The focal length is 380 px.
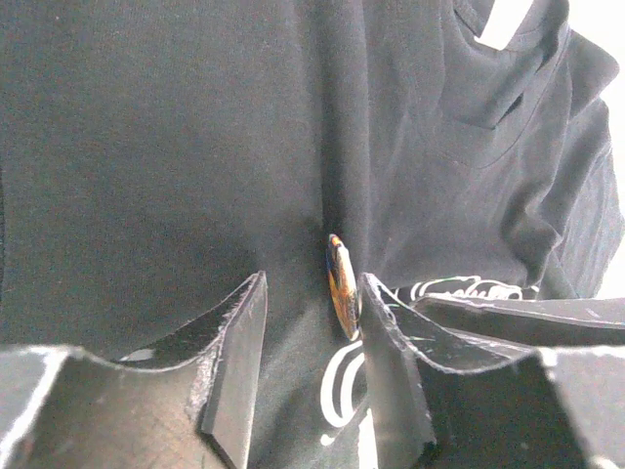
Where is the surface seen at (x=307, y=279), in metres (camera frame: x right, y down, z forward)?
(-0.004, 0.018, 0.166)

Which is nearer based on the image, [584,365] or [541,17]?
[584,365]

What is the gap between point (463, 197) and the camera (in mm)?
233

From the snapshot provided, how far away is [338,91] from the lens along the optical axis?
0.154m

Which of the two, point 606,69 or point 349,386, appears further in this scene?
point 606,69

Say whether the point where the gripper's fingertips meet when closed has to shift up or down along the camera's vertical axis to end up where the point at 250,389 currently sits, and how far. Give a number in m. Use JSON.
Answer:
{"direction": "down", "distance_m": 0.029}

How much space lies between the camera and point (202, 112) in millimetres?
122

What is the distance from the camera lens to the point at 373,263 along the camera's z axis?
18.8 cm

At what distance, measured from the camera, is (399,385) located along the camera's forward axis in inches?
3.22

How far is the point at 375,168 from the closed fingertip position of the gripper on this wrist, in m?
0.064

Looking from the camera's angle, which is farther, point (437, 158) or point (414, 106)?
point (437, 158)

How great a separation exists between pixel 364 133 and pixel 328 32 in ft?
0.139

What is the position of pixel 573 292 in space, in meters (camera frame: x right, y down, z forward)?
(0.252, 0.054, 0.369)

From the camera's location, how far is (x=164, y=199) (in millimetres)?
120

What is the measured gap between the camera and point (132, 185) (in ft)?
0.371

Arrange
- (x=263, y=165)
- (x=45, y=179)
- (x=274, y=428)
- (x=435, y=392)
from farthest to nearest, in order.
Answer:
(x=274, y=428) > (x=263, y=165) > (x=45, y=179) > (x=435, y=392)

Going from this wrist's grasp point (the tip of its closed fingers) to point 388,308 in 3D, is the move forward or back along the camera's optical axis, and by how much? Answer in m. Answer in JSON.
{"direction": "back", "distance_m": 0.043}

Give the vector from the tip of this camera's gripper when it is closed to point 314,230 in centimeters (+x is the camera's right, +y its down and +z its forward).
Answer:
(0.1, -2.1, 1.4)

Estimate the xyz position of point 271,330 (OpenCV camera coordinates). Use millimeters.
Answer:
(-18, 39, 160)

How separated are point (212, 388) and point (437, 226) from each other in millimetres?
175

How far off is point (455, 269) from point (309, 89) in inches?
5.78

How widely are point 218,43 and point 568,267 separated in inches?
15.81

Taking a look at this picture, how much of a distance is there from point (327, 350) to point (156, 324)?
8.4 cm

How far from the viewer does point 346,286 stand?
0.506 ft

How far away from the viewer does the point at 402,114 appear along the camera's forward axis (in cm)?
18.1

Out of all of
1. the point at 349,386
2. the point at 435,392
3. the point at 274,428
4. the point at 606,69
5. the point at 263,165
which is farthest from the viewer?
the point at 606,69

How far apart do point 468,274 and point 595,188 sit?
0.258 m
